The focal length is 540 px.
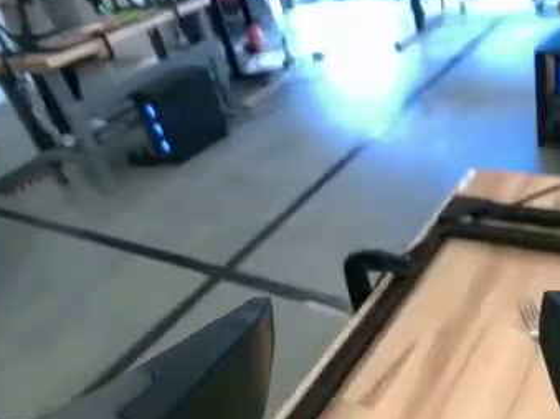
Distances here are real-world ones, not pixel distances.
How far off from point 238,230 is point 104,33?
1499 mm

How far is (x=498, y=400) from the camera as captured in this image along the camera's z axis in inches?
19.60

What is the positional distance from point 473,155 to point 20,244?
2512 millimetres

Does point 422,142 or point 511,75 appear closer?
point 422,142

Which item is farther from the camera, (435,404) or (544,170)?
(544,170)

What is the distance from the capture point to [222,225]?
2.748 m

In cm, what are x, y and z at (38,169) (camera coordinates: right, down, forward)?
(-173.5, -29.1, 417.9)

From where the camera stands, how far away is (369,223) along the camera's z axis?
7.801 ft

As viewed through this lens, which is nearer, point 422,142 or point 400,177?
point 400,177

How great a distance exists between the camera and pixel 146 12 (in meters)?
3.547

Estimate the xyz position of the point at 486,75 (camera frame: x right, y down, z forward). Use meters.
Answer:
(1.410, -0.921, 3.520)

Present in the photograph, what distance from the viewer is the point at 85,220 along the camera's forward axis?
322.7 cm

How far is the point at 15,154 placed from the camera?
4548mm

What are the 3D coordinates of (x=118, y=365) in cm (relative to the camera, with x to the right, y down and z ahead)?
(-58.5, 57.5, 204.4)

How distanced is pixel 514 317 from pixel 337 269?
1.582 metres

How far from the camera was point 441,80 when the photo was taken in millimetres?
3646

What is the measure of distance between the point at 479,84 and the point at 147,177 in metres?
2.233

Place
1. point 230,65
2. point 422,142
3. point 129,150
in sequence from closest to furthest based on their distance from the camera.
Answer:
point 422,142, point 129,150, point 230,65

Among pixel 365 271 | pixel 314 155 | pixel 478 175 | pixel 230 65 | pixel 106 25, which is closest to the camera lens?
pixel 365 271

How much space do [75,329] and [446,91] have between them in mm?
2578

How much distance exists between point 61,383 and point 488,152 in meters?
2.137

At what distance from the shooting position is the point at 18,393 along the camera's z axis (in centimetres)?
207.8

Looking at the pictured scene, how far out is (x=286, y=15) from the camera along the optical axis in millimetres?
5231
